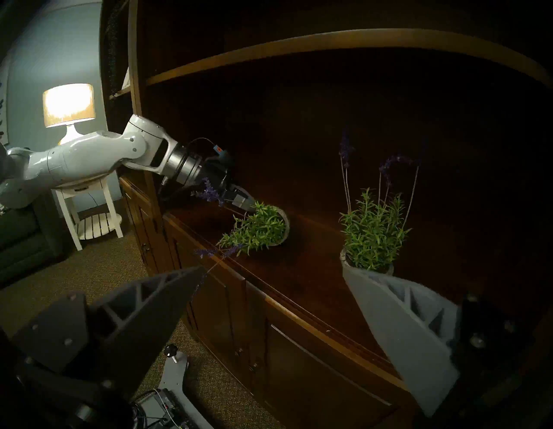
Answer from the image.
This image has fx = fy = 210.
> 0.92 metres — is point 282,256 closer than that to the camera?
yes
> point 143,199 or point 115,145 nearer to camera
point 115,145
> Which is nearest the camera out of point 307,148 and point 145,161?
point 145,161
